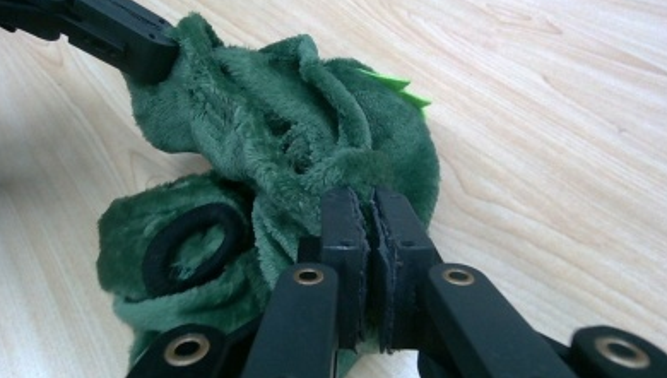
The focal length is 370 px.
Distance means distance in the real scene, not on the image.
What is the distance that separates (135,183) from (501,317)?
0.228 m

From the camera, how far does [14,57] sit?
0.324 meters

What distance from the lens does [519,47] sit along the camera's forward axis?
26.7cm

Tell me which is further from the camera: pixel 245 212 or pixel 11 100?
pixel 11 100

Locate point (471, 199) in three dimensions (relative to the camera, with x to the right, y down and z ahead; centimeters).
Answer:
(7.4, 0.6, 20.1)

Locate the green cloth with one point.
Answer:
(265,142)

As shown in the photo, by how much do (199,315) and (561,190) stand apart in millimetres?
188

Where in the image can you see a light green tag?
(394, 82)

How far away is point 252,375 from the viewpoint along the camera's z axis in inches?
1.88

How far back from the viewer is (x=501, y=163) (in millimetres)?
212

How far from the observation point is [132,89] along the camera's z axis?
0.176m

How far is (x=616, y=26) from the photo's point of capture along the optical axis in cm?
27.0

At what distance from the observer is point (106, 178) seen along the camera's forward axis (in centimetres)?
23.5

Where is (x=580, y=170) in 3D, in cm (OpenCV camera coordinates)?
(13.6, -1.0, 20.5)

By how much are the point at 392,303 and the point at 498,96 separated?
8.15 inches

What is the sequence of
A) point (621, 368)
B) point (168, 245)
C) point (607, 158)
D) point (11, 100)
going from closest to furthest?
point (621, 368) < point (168, 245) < point (607, 158) < point (11, 100)

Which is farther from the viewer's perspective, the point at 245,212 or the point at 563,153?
the point at 563,153

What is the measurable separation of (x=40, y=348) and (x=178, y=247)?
0.093 metres

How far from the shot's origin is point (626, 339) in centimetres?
5.6
